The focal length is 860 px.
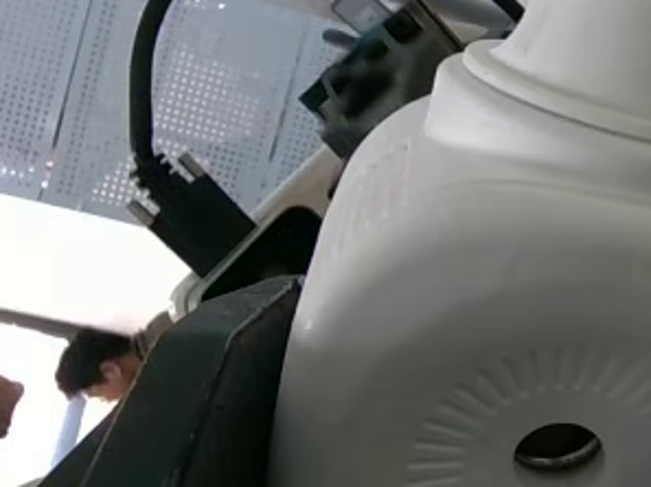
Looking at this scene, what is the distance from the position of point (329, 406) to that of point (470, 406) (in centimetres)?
1.2

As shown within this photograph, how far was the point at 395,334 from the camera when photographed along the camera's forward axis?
0.073 metres

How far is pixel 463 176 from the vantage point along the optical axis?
0.248 feet

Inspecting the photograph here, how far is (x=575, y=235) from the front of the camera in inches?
2.73

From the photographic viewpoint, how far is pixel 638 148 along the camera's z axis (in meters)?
0.072

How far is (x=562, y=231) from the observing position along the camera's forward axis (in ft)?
0.228

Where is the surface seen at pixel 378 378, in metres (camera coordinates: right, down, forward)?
(0.005, 0.012, 0.075)

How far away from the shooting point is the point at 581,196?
0.234ft

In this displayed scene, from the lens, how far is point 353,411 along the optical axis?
0.251 feet

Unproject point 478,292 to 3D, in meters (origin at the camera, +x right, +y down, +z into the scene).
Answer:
(0.013, 0.004, 0.071)

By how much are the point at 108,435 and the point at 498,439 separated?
33mm

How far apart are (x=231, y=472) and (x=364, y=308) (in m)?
0.017

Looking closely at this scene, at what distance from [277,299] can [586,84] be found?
0.125 ft

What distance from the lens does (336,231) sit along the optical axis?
0.085 metres

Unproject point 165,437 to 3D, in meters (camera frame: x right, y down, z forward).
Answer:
(-0.012, 0.014, 0.068)

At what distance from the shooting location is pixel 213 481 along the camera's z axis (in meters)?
0.070
